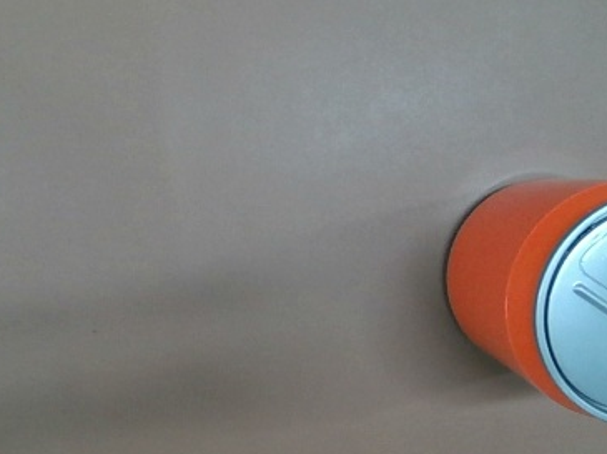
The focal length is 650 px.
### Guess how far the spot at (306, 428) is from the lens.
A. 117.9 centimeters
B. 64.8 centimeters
B

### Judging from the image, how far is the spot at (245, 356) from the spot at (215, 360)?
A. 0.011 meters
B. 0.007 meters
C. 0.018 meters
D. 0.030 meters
D

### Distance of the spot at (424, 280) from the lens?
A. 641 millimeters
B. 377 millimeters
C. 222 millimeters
A

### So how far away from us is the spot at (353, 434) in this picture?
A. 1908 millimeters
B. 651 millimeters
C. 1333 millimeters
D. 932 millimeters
B

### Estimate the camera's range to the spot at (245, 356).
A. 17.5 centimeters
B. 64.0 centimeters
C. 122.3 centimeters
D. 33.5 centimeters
B

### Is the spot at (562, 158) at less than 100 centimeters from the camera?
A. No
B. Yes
B

